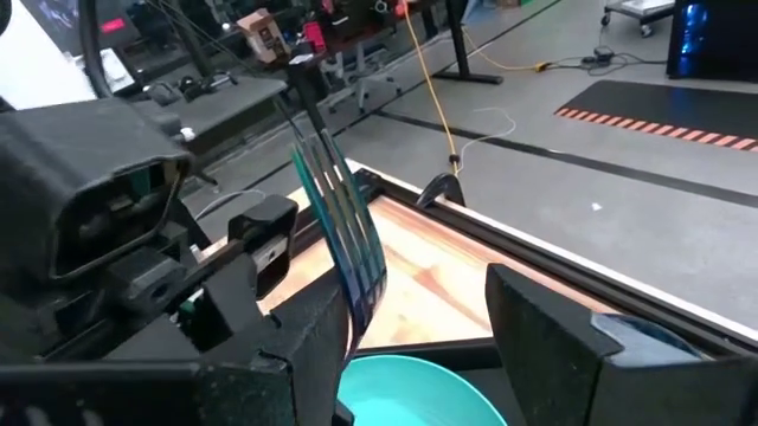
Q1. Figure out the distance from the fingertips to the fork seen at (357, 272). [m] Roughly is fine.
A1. approx. 0.02 metres

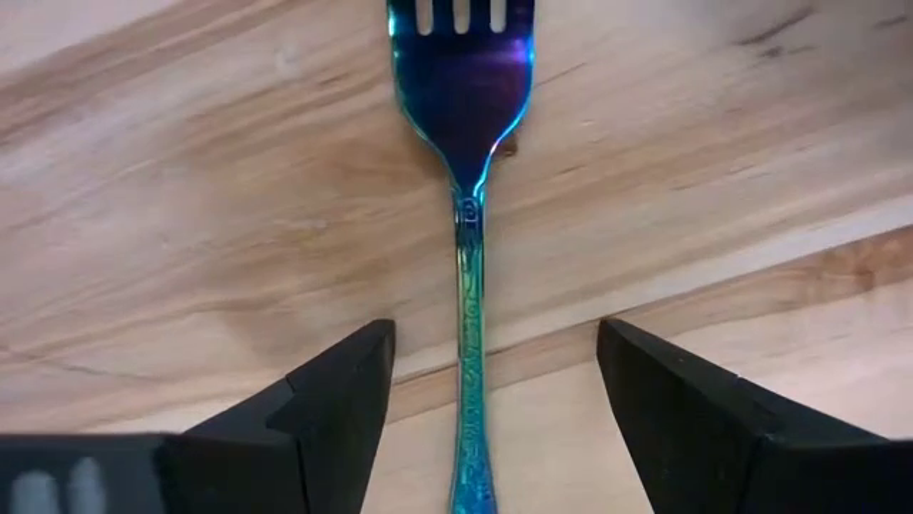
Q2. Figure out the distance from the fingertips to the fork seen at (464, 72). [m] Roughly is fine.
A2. approx. 0.06 metres

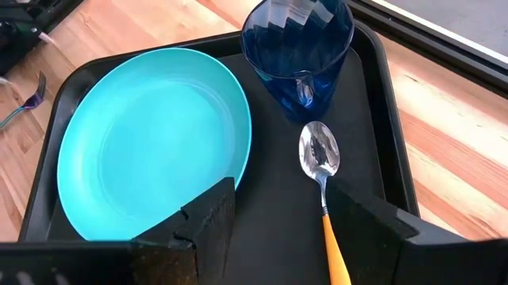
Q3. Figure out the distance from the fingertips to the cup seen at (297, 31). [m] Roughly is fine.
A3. approx. 0.18 metres

